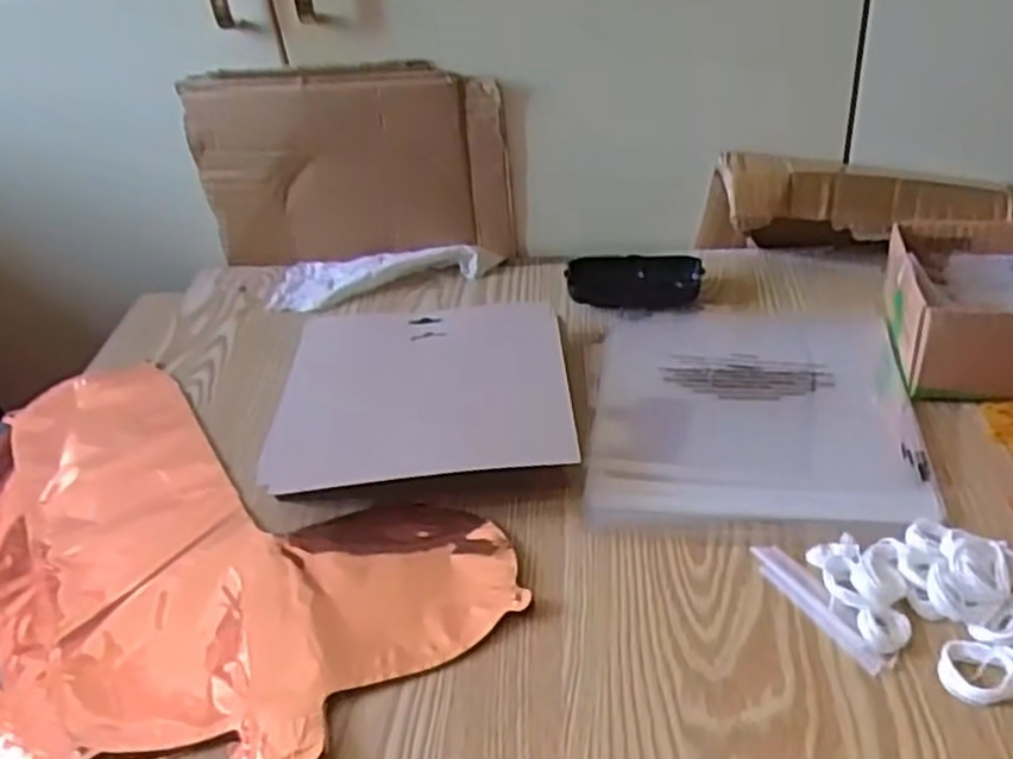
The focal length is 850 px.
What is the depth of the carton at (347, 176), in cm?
74.9
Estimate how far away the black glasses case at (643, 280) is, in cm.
70.1
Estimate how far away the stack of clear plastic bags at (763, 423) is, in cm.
58.6
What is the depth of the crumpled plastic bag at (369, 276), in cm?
77.3
